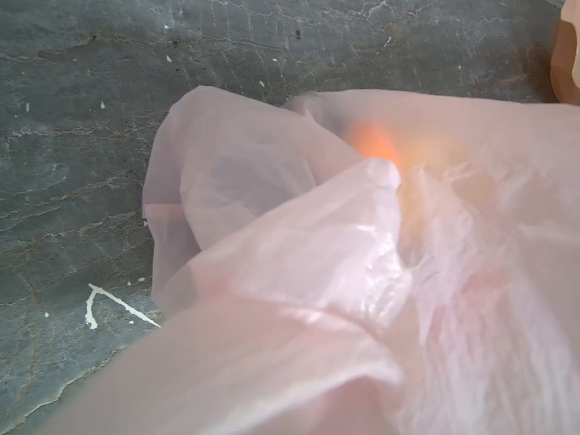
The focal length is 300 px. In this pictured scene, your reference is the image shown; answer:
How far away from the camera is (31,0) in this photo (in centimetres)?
20.0

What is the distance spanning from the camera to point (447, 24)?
37.2cm

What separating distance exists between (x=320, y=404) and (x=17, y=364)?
178mm

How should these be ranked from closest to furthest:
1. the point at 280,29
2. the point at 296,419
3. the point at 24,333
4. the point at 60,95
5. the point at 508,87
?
the point at 296,419
the point at 24,333
the point at 60,95
the point at 280,29
the point at 508,87

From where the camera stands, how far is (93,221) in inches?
7.64

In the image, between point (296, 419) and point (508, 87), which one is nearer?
point (296, 419)

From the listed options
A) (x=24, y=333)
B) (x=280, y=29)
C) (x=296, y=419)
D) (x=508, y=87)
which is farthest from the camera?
(x=508, y=87)

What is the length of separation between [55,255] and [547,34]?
0.70 m

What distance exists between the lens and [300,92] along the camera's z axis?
26.9 cm

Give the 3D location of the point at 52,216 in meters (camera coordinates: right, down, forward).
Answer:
(-0.144, 0.000, 0.187)

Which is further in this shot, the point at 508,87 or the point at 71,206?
the point at 508,87

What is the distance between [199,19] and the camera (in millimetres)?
243

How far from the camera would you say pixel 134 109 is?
21.4 cm

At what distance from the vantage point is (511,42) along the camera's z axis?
42.6 cm

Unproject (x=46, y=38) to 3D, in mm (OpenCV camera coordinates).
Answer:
(-158, -109, 200)

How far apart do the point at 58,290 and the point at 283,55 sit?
23.6cm

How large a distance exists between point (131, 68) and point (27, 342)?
17.4 centimetres

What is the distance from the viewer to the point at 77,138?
198 mm

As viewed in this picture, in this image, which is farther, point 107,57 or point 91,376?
point 107,57

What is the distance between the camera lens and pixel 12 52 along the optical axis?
0.19m

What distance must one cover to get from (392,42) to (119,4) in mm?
261

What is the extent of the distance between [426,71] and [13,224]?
0.39 meters

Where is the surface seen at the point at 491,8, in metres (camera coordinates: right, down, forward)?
(0.288, -0.279, 0.418)
